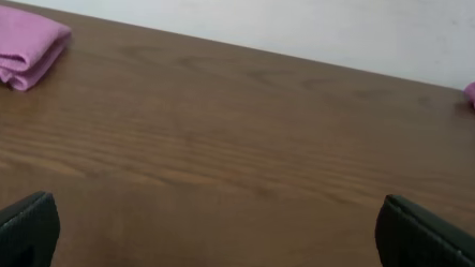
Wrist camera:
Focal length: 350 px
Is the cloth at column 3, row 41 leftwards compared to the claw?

yes

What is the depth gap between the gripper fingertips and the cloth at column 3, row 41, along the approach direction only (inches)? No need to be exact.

Close to 11 inches.

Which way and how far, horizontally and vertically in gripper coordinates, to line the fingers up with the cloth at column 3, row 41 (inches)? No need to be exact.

Move 9 inches left and 2 inches down.

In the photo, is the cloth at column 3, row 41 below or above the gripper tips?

In the photo, the cloth at column 3, row 41 is above the gripper tips.

